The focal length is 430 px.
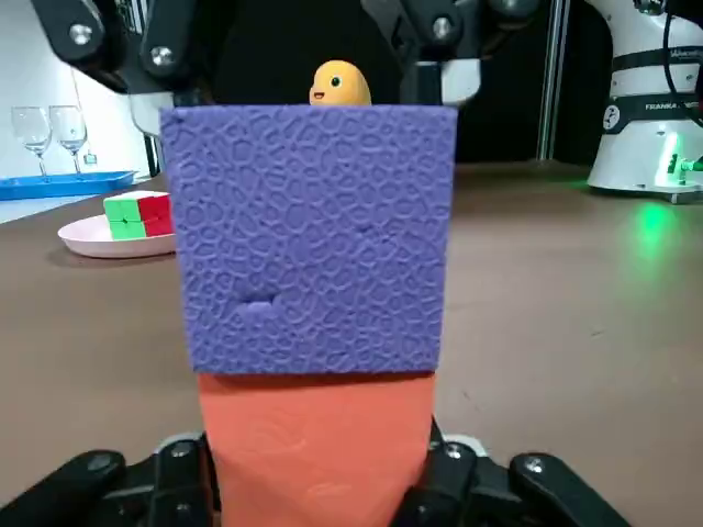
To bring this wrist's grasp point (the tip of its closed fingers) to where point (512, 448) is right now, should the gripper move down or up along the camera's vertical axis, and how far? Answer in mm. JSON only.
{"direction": "down", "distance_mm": 19}

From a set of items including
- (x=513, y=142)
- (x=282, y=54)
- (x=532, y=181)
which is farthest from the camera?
(x=513, y=142)

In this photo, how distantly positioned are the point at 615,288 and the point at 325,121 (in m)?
0.31

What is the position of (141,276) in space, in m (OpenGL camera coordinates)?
(-0.188, -0.006, -0.375)

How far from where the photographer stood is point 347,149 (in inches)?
3.23

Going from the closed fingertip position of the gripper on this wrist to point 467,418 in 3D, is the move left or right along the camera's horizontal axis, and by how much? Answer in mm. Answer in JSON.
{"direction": "right", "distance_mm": 57}

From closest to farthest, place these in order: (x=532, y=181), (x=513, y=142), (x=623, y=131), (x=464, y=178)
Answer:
(x=623, y=131), (x=532, y=181), (x=464, y=178), (x=513, y=142)

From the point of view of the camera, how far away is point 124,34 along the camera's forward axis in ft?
0.36

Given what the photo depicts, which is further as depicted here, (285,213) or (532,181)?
(532,181)

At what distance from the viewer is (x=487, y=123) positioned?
1289 millimetres

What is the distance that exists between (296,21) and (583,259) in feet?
3.56

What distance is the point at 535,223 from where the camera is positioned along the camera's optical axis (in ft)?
1.71

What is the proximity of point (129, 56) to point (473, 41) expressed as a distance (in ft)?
0.31

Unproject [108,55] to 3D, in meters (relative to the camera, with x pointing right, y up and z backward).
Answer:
(-0.063, 0.055, -0.108)

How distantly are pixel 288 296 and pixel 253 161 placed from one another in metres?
0.03

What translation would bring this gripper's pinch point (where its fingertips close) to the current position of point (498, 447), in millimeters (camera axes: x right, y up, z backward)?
(65, -19, -9)

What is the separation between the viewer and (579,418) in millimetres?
178

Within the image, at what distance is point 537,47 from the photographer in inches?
48.25

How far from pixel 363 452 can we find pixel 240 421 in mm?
31

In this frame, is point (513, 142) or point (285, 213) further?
point (513, 142)

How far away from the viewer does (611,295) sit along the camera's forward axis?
0.30 m

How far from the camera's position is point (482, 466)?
0.10m

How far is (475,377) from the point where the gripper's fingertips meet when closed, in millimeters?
88

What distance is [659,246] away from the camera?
16.24 inches

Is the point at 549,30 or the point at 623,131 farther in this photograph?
the point at 549,30

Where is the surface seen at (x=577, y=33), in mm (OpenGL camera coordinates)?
(611, 645, -1152)

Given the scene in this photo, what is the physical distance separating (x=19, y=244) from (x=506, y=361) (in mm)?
567
